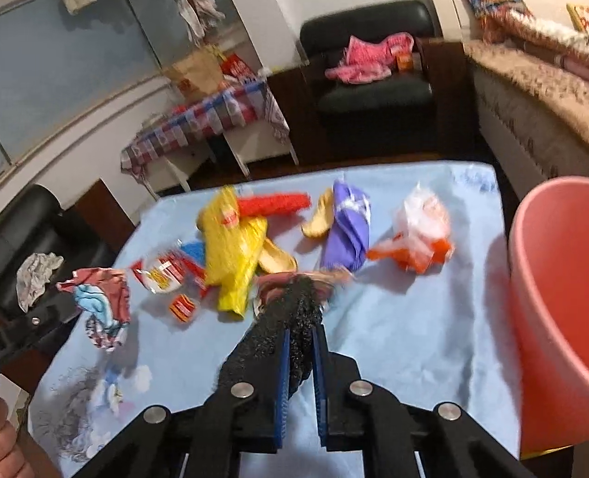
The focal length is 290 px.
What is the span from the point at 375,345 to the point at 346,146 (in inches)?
50.76

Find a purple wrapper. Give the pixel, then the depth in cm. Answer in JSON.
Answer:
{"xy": [348, 228], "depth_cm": 23.9}

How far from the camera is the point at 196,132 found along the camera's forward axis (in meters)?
1.540

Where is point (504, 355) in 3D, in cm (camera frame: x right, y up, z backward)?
(12.7, -6.7, -12.6)

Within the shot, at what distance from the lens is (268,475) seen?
13.0 cm

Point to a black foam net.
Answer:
[300,316]

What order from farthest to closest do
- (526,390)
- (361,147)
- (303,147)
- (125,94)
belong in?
(125,94) > (303,147) > (361,147) > (526,390)

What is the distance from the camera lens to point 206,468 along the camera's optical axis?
0.045 m

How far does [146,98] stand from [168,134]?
75.2 centimetres

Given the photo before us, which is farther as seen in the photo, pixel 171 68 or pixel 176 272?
pixel 171 68

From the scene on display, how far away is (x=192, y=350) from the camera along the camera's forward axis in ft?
0.761

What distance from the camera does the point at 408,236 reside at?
0.195 m

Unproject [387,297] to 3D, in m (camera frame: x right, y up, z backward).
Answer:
(0.070, -0.044, -0.203)

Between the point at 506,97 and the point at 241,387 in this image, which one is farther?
the point at 506,97

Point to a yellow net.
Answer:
(235, 247)

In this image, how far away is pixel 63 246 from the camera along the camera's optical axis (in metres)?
1.088

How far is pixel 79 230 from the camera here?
3.264 feet

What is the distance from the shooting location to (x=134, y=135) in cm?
187.9

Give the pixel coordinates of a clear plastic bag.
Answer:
[420, 233]

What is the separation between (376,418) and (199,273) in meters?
0.227

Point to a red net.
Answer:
[276,204]

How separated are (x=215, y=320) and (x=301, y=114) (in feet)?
4.075
